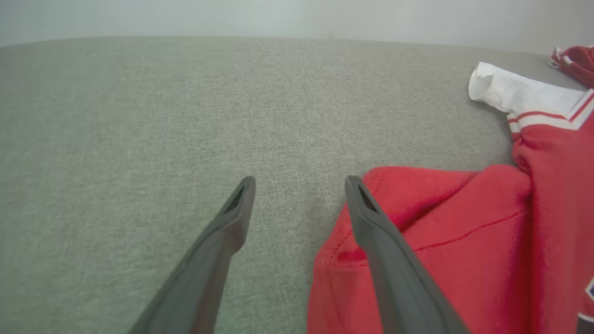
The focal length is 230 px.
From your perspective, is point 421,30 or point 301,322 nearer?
point 301,322

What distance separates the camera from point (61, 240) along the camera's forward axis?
0.103 m

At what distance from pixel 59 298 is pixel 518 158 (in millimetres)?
282

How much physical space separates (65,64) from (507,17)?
75.7 centimetres

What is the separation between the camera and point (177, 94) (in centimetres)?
16.4

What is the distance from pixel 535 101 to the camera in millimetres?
180

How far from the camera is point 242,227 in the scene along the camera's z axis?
0.284 feet

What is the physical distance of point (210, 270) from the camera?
0.219ft

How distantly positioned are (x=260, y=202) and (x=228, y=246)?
4.7cm

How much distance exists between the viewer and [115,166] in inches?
4.97

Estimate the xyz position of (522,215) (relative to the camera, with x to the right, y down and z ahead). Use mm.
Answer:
(129, 22, 124)

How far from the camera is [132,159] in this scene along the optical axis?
0.130 m

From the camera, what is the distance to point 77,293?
9.3cm

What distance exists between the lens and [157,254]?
0.105 m

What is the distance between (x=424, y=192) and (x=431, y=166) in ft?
0.154

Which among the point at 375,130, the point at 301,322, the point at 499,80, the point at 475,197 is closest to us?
the point at 301,322

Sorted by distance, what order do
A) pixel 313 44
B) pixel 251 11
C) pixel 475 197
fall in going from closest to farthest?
pixel 475 197 < pixel 313 44 < pixel 251 11

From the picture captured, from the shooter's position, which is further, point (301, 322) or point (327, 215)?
point (327, 215)

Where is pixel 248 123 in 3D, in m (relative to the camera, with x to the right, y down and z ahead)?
(-0.034, -0.037, 0.156)

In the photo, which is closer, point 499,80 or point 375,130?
point 375,130

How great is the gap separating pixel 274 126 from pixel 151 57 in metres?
0.135

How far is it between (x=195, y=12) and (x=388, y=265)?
42.4 centimetres

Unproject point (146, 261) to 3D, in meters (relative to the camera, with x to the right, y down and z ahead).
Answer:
(-0.070, 0.039, 0.103)
